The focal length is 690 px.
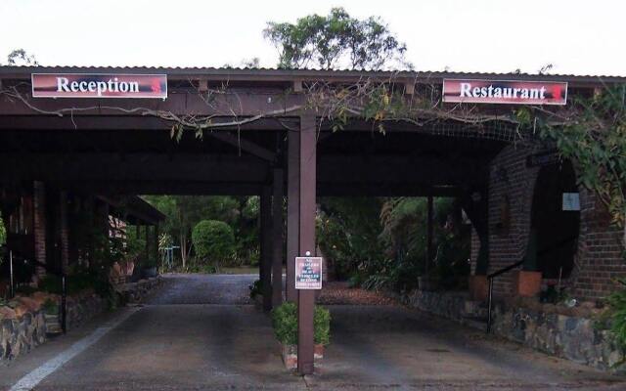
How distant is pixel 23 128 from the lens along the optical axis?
8.47 metres

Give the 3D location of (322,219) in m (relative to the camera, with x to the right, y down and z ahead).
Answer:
(0.34, 0.88, 25.58)

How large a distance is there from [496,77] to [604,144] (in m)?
1.50

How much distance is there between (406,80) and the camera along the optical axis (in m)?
7.46

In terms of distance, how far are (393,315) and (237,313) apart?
3.36 meters

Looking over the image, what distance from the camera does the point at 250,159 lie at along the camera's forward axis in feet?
45.4

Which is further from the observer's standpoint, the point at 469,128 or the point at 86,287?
the point at 86,287

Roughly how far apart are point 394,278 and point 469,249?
3.24 meters

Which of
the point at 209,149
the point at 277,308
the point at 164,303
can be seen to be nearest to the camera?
the point at 277,308

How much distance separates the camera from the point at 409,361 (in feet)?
28.4

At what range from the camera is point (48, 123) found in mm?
8305

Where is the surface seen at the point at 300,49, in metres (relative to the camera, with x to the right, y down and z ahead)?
(-0.50, -5.98, 28.38)

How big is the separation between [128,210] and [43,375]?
43.8 ft

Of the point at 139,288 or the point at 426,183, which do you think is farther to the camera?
the point at 139,288

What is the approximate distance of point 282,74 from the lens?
7.30 meters

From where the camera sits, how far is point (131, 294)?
726 inches

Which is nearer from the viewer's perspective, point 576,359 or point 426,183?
point 576,359

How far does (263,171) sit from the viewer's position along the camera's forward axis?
1412cm

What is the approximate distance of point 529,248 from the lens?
1065 cm

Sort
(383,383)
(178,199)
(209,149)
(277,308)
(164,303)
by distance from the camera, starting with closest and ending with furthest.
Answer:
1. (383,383)
2. (277,308)
3. (209,149)
4. (164,303)
5. (178,199)

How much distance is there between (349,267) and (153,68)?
18880 mm

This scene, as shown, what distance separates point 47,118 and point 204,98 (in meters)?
2.04

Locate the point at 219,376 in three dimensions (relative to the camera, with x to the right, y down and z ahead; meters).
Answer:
(-1.01, 1.96, 7.49)
